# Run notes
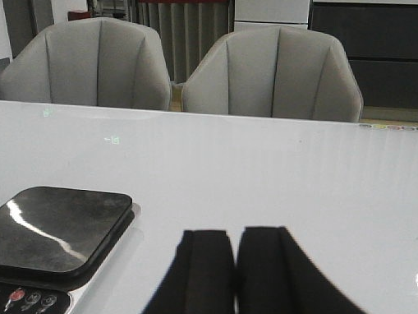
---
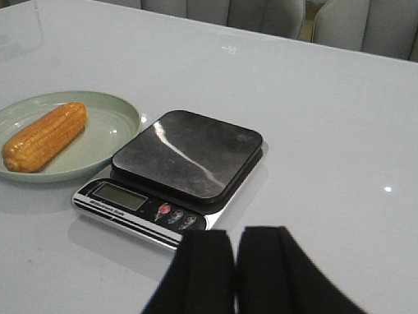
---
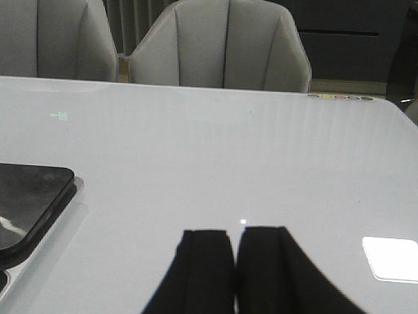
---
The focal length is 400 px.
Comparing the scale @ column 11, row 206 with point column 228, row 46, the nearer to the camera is the scale @ column 11, row 206.
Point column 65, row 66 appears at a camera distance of 1.175 m.
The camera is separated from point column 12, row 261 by 0.344 m.
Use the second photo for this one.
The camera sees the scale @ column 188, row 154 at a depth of 0.457 m.
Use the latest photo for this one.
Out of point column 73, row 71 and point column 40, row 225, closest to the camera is point column 40, row 225.
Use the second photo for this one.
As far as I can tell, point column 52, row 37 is 0.862 m from the camera.
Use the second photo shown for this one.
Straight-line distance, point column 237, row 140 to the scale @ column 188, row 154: 0.065 m.
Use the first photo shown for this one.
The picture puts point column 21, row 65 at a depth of 1.185 m.
